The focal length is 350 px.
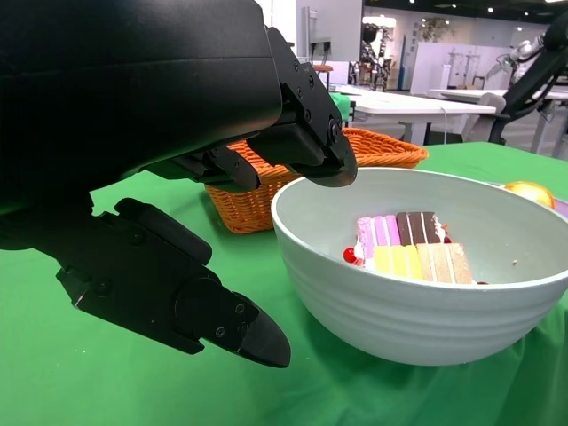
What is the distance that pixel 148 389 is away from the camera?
21.6cm

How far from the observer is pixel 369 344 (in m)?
0.197

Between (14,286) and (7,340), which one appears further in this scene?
(14,286)

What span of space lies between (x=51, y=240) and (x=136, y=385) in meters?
0.195

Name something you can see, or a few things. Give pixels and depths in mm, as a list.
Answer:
- cake (409, 240): 286 mm

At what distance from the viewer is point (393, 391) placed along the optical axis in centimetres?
21.9

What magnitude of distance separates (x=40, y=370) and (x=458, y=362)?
0.262 metres

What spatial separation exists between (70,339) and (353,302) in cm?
21.1

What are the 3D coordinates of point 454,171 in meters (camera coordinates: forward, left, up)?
(0.644, -0.308, 0.079)

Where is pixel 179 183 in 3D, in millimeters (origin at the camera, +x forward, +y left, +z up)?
(551, 176, 49)

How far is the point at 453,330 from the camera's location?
16.7 cm

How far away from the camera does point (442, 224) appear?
31.8 centimetres

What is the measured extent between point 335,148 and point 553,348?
0.263m

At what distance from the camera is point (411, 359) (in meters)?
0.193

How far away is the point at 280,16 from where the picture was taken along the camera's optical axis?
1835 mm

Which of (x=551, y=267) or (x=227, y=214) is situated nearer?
(x=551, y=267)

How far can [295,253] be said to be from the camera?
197 mm

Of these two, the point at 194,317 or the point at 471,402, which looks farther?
the point at 471,402
